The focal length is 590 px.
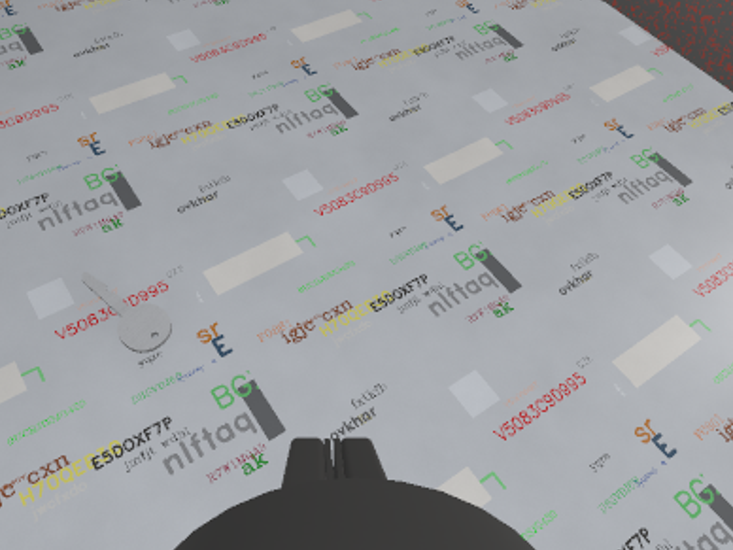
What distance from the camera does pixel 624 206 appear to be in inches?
14.82

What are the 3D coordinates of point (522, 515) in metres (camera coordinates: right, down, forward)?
(0.066, 0.105, 0.263)

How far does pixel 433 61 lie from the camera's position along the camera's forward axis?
42.6cm

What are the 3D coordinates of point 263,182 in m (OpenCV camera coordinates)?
(-0.062, -0.054, 0.341)

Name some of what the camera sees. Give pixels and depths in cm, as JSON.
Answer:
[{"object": "key", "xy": [135, 320], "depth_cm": 27.7}]

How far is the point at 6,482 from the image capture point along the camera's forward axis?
230 mm

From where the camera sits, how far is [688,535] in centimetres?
27.2

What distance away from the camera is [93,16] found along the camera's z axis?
39.8 centimetres

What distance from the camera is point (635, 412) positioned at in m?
0.301

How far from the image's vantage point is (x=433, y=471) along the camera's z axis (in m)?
0.267

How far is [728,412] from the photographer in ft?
1.016
